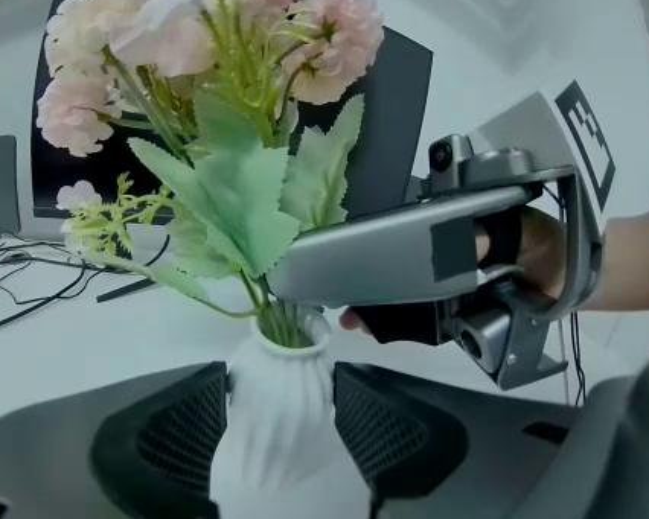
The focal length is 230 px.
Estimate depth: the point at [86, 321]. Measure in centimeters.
18.3 centimeters.
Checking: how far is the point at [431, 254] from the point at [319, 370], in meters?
0.066 meters.
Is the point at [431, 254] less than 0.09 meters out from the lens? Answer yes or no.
Yes.
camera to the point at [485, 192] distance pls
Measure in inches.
2.8 inches.
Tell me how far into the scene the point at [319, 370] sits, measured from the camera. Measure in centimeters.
9.6 centimeters.
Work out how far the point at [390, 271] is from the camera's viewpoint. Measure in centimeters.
7.3 centimeters.
